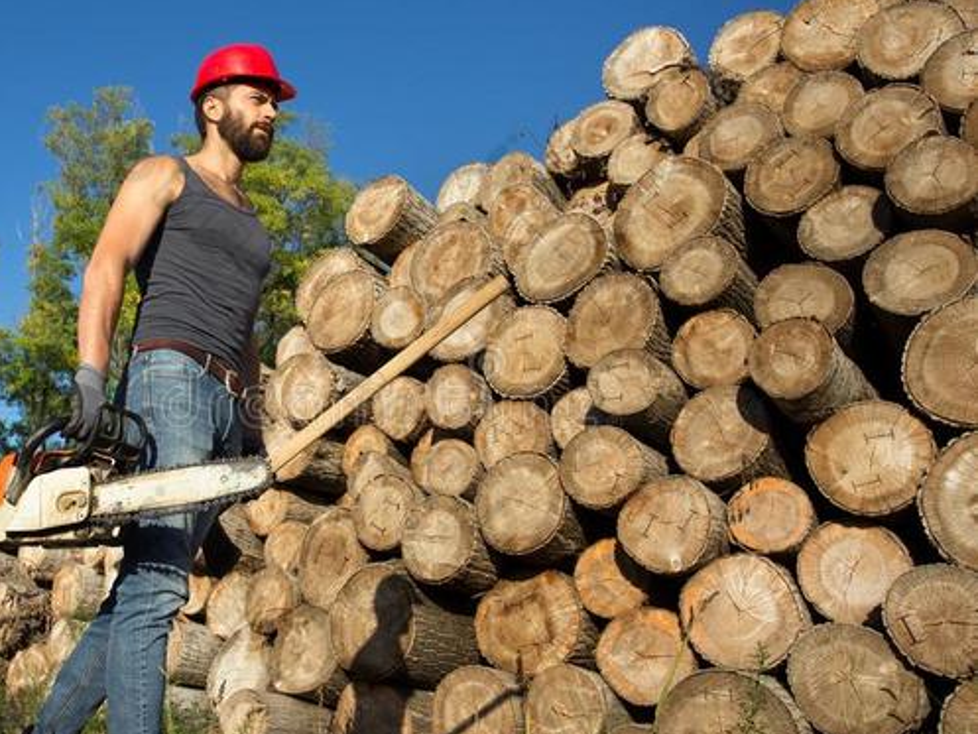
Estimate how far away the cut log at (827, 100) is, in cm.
431.6
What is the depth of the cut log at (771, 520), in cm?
370.1
